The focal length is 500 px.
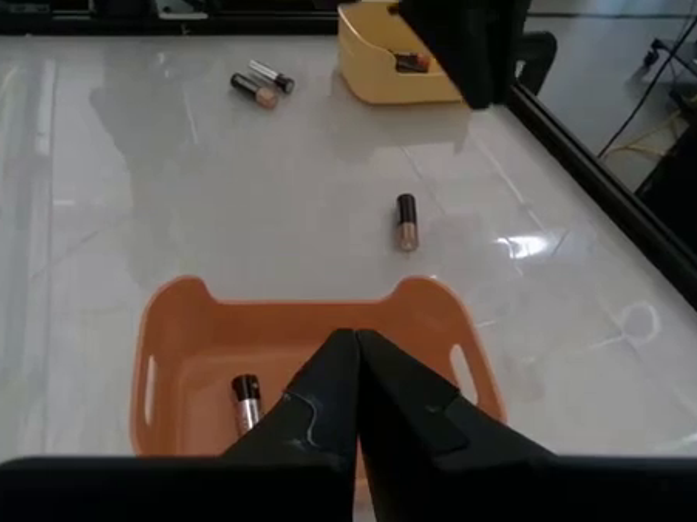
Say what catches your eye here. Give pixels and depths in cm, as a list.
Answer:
- lone battery (407, 221): 36.7 cm

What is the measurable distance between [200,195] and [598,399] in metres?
0.295

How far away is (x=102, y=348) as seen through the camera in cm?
26.9

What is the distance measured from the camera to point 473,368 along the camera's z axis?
24.2 cm

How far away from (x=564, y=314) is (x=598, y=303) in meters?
0.032

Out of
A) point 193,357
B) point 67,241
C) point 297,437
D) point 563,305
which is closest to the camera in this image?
point 297,437

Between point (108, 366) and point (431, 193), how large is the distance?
273 mm

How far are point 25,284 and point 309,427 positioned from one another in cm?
29.1

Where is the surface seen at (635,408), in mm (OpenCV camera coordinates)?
(171, 88, 313)

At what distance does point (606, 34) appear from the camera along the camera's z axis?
301.4 cm

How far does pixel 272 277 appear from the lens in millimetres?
327

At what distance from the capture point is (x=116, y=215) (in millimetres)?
335

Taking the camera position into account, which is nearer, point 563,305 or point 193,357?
point 193,357

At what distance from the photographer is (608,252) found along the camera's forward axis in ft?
1.329

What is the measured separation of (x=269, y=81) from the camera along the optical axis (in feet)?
1.561

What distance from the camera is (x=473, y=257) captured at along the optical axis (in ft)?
1.230

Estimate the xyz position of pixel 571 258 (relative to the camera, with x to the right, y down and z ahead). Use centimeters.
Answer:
(16.6, -0.2, 39.3)

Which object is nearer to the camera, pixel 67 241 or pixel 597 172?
pixel 67 241
